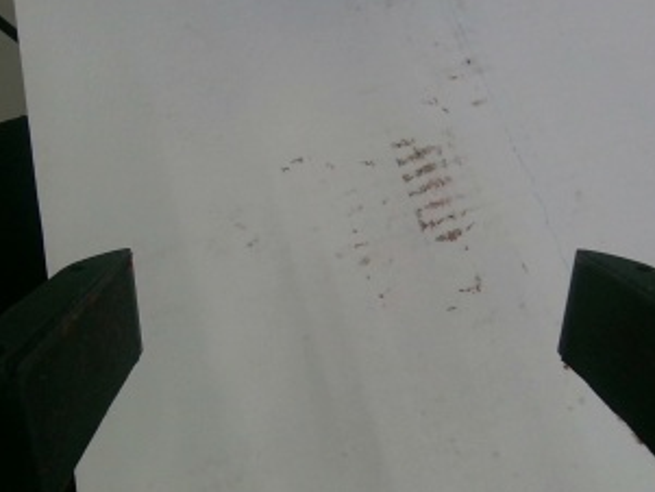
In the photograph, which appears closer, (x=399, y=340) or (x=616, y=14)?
(x=399, y=340)

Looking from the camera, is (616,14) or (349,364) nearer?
(349,364)

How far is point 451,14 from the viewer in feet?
1.097

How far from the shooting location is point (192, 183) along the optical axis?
0.291 meters

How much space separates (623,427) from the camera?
0.883 ft

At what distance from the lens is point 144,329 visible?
267 mm

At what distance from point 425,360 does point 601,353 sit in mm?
189

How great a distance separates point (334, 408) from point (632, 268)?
203 mm

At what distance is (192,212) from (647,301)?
25.0 cm

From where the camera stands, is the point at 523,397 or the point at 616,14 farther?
the point at 616,14

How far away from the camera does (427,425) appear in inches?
10.36

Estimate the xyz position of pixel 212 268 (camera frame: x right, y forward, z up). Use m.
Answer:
(-0.069, 0.279, -0.014)

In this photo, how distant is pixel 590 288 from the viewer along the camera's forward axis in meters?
0.090

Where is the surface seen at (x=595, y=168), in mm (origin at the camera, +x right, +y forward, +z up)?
(171, 310, 50)

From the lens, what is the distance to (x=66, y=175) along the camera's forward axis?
0.288 meters

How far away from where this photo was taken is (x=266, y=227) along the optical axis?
0.287 metres

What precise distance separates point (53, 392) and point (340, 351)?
216 millimetres

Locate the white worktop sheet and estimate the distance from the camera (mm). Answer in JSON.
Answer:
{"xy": [279, 395], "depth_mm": 262}
